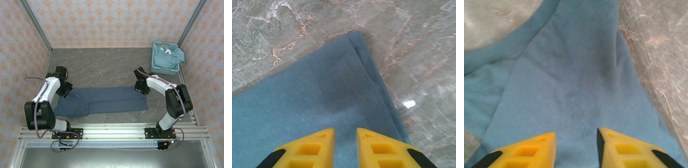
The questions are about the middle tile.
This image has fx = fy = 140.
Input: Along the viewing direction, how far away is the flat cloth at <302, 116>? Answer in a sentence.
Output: Relative to the camera, the flat cloth at <302, 116> sits at a depth of 0.122m.
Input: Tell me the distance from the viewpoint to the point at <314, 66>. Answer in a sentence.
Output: The z-distance from the camera to the point at <314, 66> is 0.110m.
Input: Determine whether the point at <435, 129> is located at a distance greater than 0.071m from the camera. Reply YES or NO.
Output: YES
